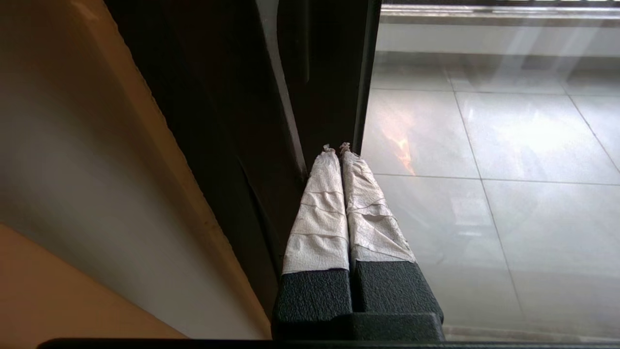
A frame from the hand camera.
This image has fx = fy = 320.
**Question:** the camera and pixel (x=612, y=33) less than 300 cm apart?
**Answer:** Yes

**Question:** Measure the straight-line distance from pixel (x=523, y=286) to pixel (x=525, y=97).
**Answer:** 104 cm

**Question:** What's the depth of pixel (x=458, y=231) in this frame?
**Answer:** 123 cm

**Question:** For this photo, is pixel (x=426, y=44) or pixel (x=476, y=305) closer to the camera?
**Answer:** Pixel (x=476, y=305)

**Question:** What distance separates pixel (x=490, y=300) from pixel (x=458, y=231)?
**Answer:** 27 cm

**Question:** Of pixel (x=525, y=97) and pixel (x=490, y=300), which is a longer way from the camera?
**Answer:** Pixel (x=525, y=97)

